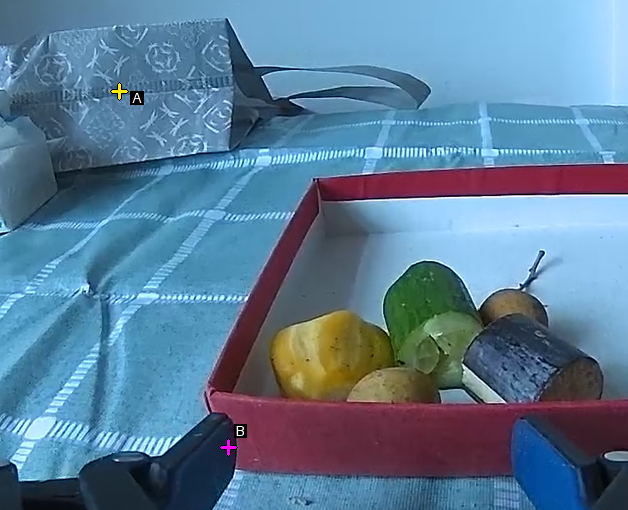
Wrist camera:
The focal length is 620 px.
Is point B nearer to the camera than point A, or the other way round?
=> Point B
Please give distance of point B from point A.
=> 46.7 centimeters
